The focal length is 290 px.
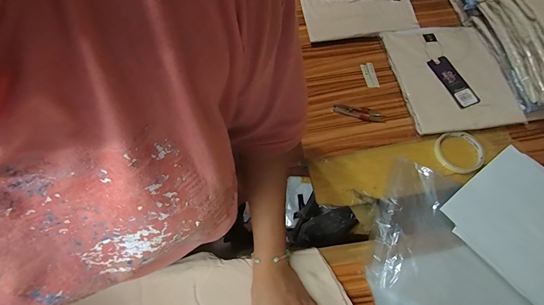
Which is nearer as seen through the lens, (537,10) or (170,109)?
(170,109)

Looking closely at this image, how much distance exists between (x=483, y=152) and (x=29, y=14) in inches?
25.77

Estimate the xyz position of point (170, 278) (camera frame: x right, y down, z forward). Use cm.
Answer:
(-15.6, 19.4, 44.1)

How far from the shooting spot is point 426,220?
48.1 centimetres

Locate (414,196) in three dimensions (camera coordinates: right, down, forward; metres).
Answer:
(0.246, 0.076, 0.505)

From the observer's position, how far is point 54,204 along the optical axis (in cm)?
18.5

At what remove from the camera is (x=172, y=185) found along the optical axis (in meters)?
0.205

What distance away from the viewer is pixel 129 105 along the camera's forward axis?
0.512 ft

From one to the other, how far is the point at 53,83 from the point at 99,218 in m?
0.107

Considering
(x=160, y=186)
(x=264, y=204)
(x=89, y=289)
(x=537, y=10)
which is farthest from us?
(x=537, y=10)

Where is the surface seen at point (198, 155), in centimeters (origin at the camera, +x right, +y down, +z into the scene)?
(-5.3, 0.2, 20.6)

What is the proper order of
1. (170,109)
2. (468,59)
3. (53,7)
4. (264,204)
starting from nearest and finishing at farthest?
(53,7)
(170,109)
(264,204)
(468,59)

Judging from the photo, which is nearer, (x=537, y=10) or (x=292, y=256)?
(x=292, y=256)

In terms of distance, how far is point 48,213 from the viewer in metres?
0.187

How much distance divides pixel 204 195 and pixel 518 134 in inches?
24.99

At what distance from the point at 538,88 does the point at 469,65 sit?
0.457 ft

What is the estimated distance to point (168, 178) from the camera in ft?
0.654

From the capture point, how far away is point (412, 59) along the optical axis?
2.003 ft

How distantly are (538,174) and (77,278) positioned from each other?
68.8 cm

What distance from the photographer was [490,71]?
0.620m

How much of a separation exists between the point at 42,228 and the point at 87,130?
0.088m

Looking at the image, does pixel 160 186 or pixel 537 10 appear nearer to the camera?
pixel 160 186

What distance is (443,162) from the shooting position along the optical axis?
0.529 m
